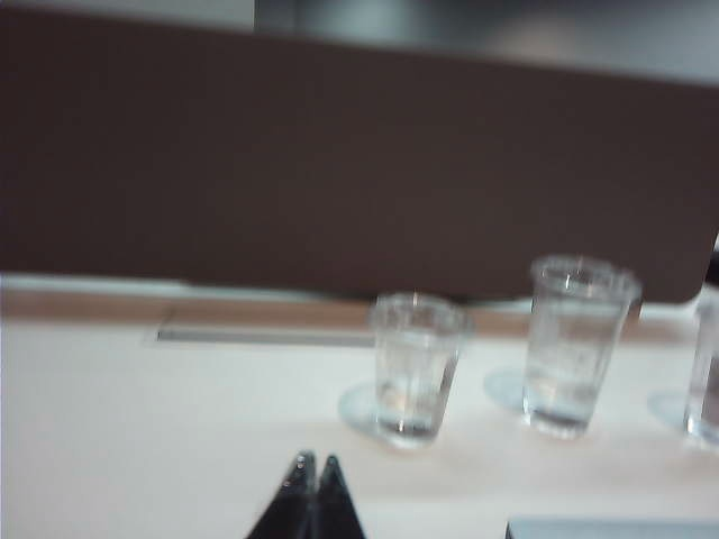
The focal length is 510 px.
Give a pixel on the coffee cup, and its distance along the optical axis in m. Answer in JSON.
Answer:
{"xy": [415, 365], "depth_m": 0.436}

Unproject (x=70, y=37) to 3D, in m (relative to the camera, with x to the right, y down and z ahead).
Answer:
(-0.372, -0.290, 0.635)

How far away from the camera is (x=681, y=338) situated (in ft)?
2.53

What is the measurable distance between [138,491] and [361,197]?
0.47m

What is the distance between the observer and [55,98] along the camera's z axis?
0.66 metres

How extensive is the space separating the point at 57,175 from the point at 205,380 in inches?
14.95

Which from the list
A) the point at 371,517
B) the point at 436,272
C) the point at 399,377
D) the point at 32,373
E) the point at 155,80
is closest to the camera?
the point at 371,517

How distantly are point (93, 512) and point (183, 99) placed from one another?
0.51m

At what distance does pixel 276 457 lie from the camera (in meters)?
0.43

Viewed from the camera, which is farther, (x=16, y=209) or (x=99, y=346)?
(x=16, y=209)

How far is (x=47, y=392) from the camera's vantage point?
1.619ft

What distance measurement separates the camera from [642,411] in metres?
0.56

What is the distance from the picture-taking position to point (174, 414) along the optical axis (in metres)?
0.48

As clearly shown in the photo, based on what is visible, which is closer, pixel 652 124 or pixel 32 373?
pixel 32 373

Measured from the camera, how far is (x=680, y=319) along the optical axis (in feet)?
2.81

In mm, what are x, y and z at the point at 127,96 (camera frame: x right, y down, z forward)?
(-313, -227, 664)

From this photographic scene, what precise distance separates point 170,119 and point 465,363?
49.8 cm

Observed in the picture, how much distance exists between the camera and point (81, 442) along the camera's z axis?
1.406 feet
